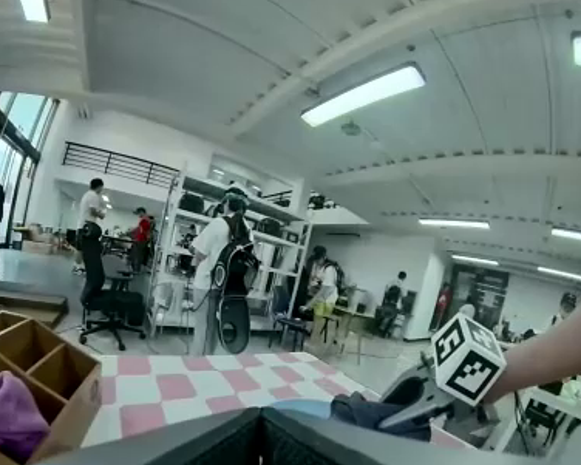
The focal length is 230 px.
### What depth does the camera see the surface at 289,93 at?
227cm

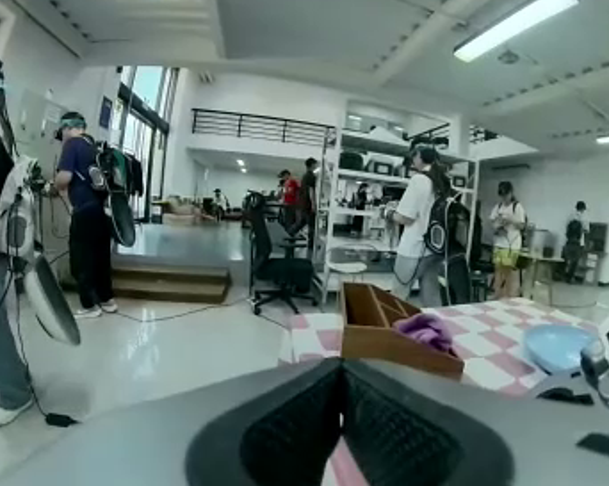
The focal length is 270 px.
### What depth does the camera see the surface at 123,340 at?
180cm

